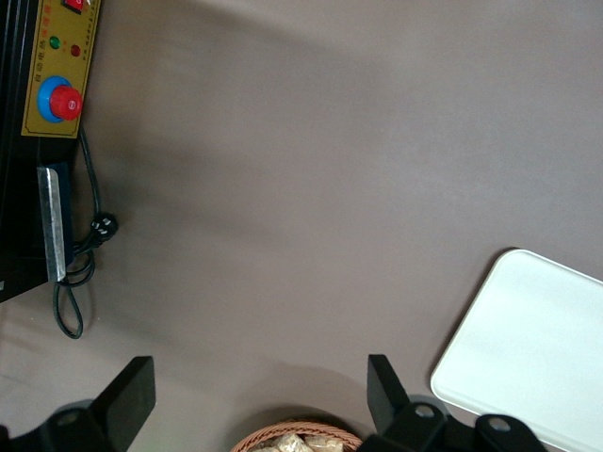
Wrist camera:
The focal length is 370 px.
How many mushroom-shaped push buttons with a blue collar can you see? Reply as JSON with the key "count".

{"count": 1}

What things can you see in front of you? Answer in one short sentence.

I see a black device with a yellow control panel, a coiled black cable with a plug, a white tray and a wicker basket holding wrapped items.

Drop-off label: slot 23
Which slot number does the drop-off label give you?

Slot 23

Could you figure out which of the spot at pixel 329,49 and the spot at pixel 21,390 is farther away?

spot at pixel 21,390

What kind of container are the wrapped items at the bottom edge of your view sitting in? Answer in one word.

Basket

